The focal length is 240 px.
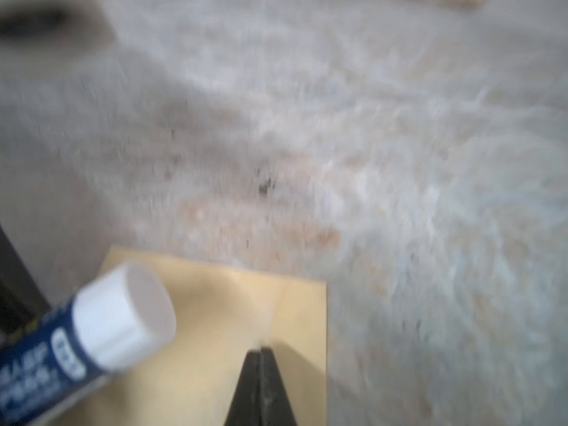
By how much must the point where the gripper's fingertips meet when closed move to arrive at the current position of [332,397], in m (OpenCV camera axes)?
(0.032, 0.013, 0.005)

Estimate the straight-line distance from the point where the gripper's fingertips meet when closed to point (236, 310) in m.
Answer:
0.023

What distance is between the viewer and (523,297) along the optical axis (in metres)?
0.136

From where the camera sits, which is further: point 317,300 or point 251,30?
point 251,30

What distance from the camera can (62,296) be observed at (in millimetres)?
94

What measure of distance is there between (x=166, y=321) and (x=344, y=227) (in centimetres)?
10.3

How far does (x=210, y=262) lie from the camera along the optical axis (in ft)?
0.378

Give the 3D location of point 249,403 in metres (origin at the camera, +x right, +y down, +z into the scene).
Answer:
(-0.010, 0.048, 0.061)

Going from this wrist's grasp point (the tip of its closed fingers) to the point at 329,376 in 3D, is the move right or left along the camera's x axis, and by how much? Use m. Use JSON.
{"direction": "right", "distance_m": 0.032}

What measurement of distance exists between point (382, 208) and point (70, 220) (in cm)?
17.6

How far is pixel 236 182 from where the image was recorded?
14.6cm

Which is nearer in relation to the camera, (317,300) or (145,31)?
(317,300)

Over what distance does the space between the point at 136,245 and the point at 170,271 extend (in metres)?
0.024

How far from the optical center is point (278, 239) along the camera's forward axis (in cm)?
12.9

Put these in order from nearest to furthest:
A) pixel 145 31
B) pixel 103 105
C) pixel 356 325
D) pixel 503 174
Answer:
pixel 356 325
pixel 103 105
pixel 503 174
pixel 145 31

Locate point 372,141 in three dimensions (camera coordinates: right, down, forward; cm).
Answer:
(6.1, -4.7, 18.4)

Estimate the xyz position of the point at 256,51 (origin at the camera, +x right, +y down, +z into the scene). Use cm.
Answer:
(-2.8, -14.2, 23.3)

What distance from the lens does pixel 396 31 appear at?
29.2cm

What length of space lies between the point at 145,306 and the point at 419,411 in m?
0.112

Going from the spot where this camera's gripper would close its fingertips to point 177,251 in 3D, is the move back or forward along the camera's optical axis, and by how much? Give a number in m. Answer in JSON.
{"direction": "forward", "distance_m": 0.025}

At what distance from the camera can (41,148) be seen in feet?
0.444

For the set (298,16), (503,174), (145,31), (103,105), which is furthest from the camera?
(298,16)

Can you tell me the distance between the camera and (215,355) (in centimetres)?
9.3

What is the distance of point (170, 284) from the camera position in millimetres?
105

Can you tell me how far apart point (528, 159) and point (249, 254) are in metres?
0.213

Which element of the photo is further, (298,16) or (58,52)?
(298,16)

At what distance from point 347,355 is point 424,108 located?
196 millimetres
